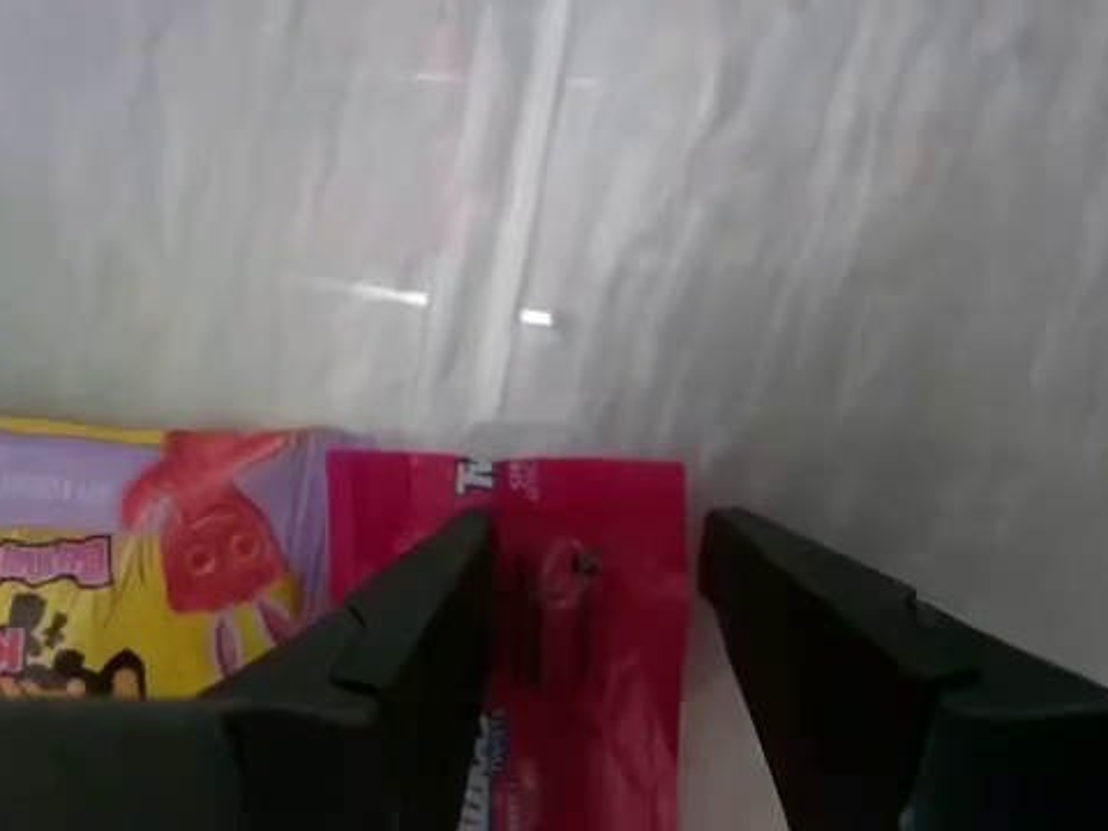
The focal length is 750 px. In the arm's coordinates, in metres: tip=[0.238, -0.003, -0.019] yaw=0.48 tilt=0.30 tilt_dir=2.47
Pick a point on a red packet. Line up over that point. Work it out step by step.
Red packet: pixel (587, 624)
Going straight down, the gripper lands at: (603, 554)
Gap right in the image ≈ -0.001 m
Gap up in the image ≈ -0.006 m
Image right, in the arm's axes = (cos(yaw), sin(yaw)) = (cos(0.48), sin(0.48)) = (0.887, 0.462)
Image up, in the arm's axes = (-sin(yaw), cos(yaw)) = (-0.462, 0.887)
Move = gap right * image right + gap up * image up = -0.001 * (0.887, 0.462) + (-0.006) * (-0.462, 0.887) = (0.002, -0.006) m
Goal = tip + move = (0.238, -0.003) + (0.002, -0.006) = (0.240, -0.009) m
Distance to move = sqrt(0.002^2 + (-0.006)^2) = 0.006 m
Lined up already (within 0.02 m)? 0.006 < 0.02, so yes
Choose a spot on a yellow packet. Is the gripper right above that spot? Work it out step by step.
Yellow packet: pixel (45, 589)
Going straight down, the gripper lands at: (603, 554)
Gap right in the image ≈ -0.069 m
Gap up in the image ≈ -0.001 m
Image right, in the arm's axes = (cos(yaw), sin(yaw)) = (cos(0.48), sin(0.48)) = (0.887, 0.462)
Image up, in the arm's axes = (-sin(yaw), cos(yaw)) = (-0.462, 0.887)
Move = gap right * image right + gap up * image up = -0.069 * (0.887, 0.462) + (-0.001) * (-0.462, 0.887) = (-0.061, -0.033) m
Goal = tip + move = (0.238, -0.003) + (-0.061, -0.033) = (0.177, -0.036) m
Distance to move = sqrt((-0.061)^2 + (-0.033)^2) = 0.069 m
Lined up (within 0.02 m)? 0.069 >= 0.02, so no
